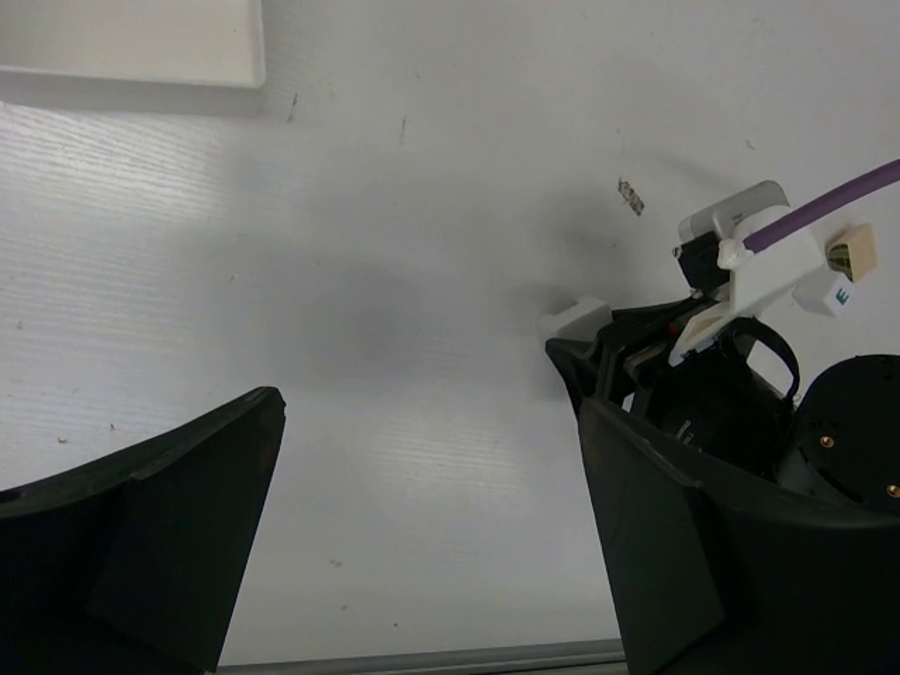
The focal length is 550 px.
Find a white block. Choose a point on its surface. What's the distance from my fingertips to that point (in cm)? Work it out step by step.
Where the fingertips would meet: pixel (427, 404), depth ≈ 14.9 cm
White block: pixel (826, 291), depth ≈ 46.4 cm
Ahead = object depth − fingertip depth = 46.4 − 14.9 = 31.5 cm
Right of the fingertips ≈ 32.5 cm
Down from the fingertips ≈ -6.0 cm
Total distance = √(ahead² + right² + down²) = √(31.5² + 32.5² + (-6.0)²) = 45.7 cm
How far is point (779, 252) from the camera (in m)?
0.225
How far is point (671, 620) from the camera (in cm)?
8.8
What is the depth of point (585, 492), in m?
0.457
